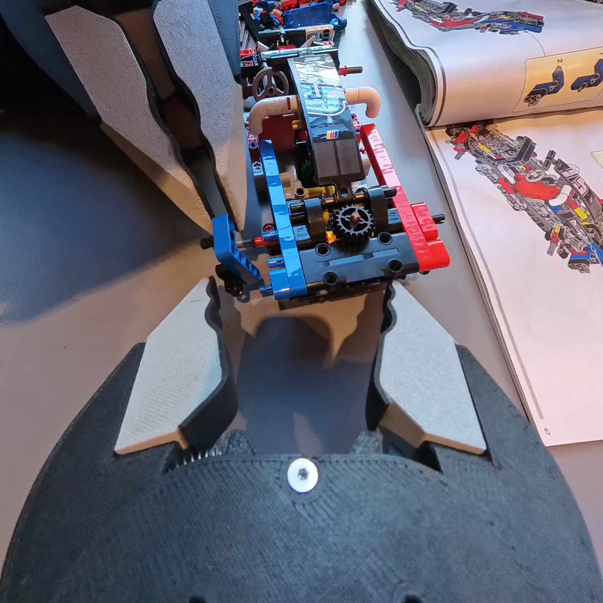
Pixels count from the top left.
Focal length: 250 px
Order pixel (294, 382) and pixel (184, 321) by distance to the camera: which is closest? pixel (184, 321)
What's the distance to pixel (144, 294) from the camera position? 168 mm
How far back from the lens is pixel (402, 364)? 80 mm
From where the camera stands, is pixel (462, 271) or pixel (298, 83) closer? pixel (298, 83)
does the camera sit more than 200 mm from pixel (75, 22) no
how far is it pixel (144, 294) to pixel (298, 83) 156 mm
